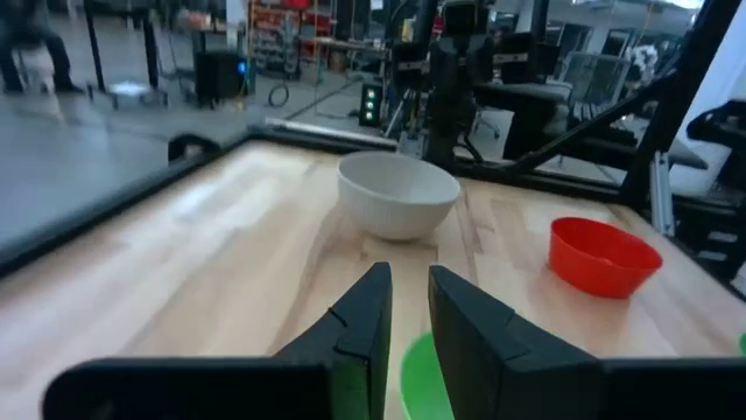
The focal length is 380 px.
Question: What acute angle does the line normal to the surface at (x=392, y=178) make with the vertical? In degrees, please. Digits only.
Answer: 61

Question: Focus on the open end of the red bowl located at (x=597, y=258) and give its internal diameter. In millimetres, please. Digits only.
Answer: 109

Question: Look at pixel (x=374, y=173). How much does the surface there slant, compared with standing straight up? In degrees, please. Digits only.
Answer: 30

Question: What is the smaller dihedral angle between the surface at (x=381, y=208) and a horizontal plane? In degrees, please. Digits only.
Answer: 72

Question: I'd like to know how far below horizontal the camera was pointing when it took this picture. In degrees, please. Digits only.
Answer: 26

